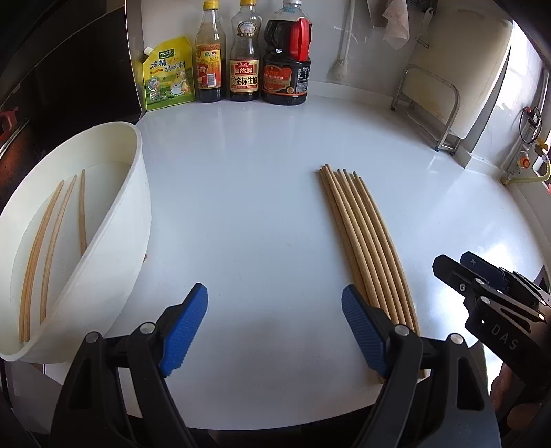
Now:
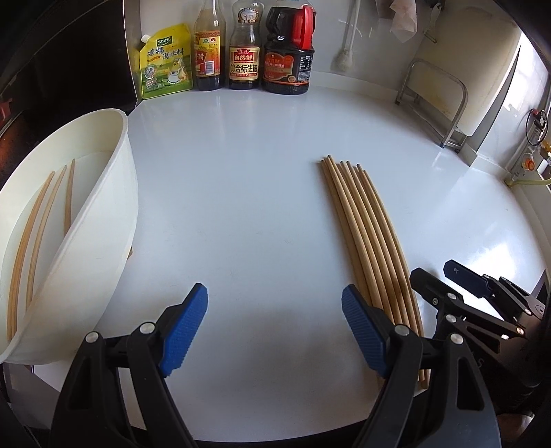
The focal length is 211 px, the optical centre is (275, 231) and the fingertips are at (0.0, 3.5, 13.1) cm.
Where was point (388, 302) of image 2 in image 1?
[385, 303]
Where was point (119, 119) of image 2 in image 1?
[131, 133]
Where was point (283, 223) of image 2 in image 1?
[285, 229]
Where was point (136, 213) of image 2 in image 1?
[150, 220]
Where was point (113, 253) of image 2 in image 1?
[130, 256]
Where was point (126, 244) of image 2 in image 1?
[142, 248]
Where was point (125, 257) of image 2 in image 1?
[141, 261]
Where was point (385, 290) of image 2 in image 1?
[382, 292]
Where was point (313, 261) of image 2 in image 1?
[313, 264]
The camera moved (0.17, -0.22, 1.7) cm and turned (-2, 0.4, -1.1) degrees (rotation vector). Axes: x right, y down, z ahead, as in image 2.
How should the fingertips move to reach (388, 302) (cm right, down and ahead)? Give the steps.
Same point in image 1: (385, 303)
Lens distortion: too large to triangulate
Depth ~ 14.2 cm
Right of the camera ~ 8.9 cm
Down from the camera ~ 5.6 cm
Offset = (right, down, depth) - fingertips = (8.9, 5.6, 14.2) - (0.0, 3.5, 13.1) = (8.9, 2.1, 1.1) cm
Between the fingers? no
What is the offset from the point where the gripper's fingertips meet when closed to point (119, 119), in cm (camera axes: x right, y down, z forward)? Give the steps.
Same point in image 1: (131, 133)
Lens distortion: too large to triangulate
Depth ~ 14.2 cm
Right of the camera ~ -15.2 cm
Down from the camera ~ -10.9 cm
Offset = (right, down, depth) - fingertips = (-15.2, -10.9, 14.2) - (0.0, 3.5, 13.1) = (-15.2, -14.4, 1.1) cm
Between the fingers? no
